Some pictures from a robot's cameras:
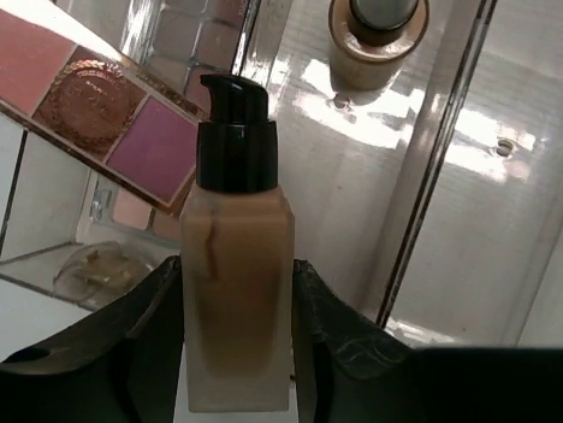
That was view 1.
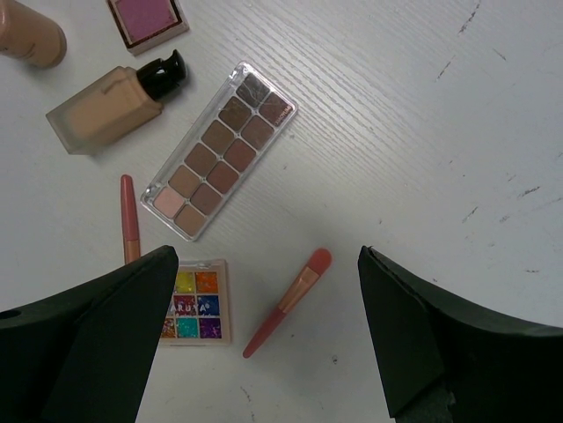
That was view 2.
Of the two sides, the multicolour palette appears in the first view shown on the left.
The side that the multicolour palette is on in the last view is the left.
